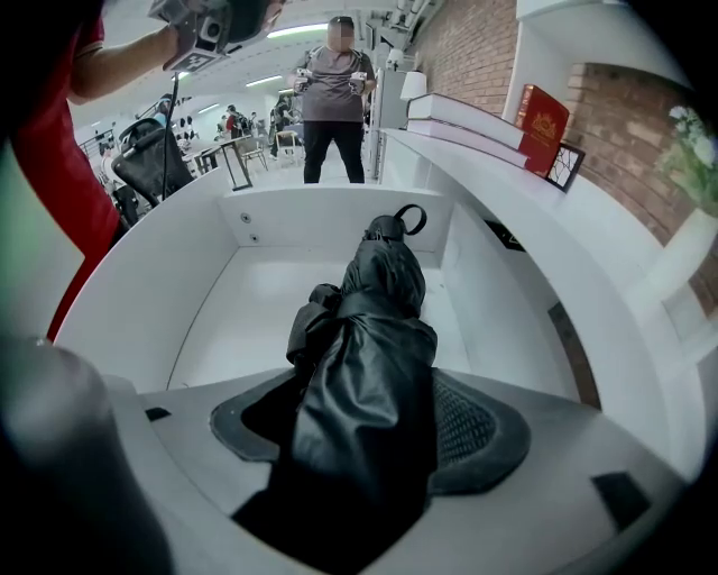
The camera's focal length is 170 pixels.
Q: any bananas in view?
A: no, none visible
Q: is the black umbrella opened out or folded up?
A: It's folded up.
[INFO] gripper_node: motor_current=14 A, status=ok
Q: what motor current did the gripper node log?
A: The gripper node logged a motor current of 14 A.
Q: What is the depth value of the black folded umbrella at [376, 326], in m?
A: 0.085
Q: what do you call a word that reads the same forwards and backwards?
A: It's called a palindrome.
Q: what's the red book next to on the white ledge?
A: large white books and a small dark frame
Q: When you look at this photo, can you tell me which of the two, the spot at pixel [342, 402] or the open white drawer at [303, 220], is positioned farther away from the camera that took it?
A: open white drawer at [303, 220]
